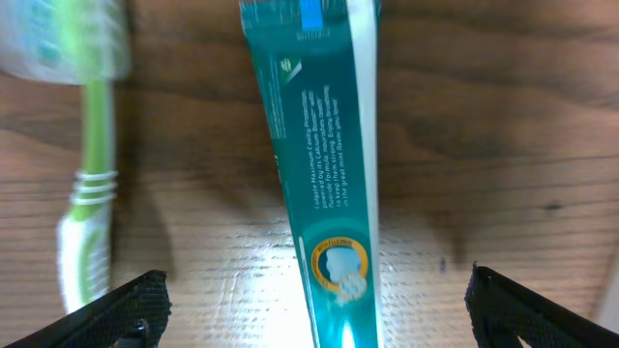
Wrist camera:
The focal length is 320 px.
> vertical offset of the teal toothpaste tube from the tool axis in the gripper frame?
Approximately 69 millimetres up.
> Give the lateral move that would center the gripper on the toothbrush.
Roughly 47 millimetres to the left for the toothbrush.
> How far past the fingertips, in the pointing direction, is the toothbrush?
Approximately 5 millimetres.
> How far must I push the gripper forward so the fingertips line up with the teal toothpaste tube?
About 6 millimetres along the axis.
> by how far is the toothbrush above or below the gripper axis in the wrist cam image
You need 73 millimetres up.
